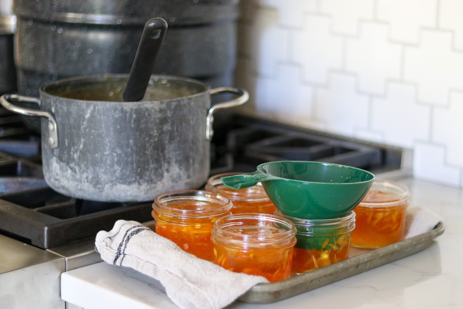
Question: From where this photo was taken, how far away is the glass canning jar at column 255, row 245?
A: 936 millimeters
B: 573 millimeters
C: 1529 millimeters
Answer: A

Question: What depth does the camera see the metal baking sheet at column 340, row 269 at?
A: 986 millimeters
B: 631 millimeters
Answer: A

Question: Compare the depth of the spot at pixel column 63, row 182 and the green plastic canning funnel at column 308, row 187. Which is farther?
A: the spot at pixel column 63, row 182
B: the green plastic canning funnel at column 308, row 187
Answer: A

Question: Would you say the metal pot rim at column 119, row 76 lies more than 900 millimeters from where the camera is?
A: No
B: Yes
Answer: B

